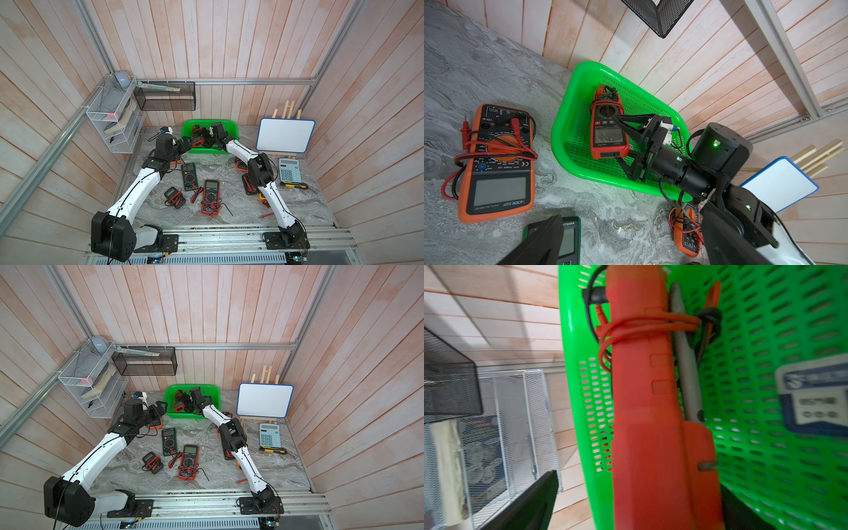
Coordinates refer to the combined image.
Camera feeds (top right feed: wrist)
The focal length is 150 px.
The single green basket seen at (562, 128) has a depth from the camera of 10.0 inches.
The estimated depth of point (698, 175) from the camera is 9.3 inches.
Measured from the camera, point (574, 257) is 9.7 inches away.
